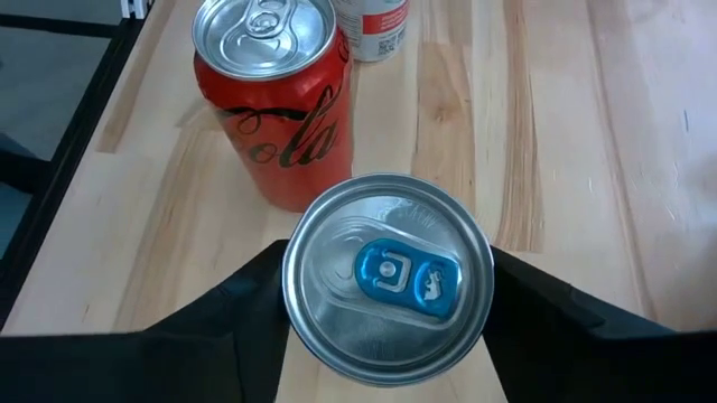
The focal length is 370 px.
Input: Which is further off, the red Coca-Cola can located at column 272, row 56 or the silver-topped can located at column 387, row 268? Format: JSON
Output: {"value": "red Coca-Cola can"}
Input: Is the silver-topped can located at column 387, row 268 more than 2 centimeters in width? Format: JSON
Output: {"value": true}
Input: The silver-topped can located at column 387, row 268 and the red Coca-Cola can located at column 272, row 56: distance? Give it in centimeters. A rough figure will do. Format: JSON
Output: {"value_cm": 9}
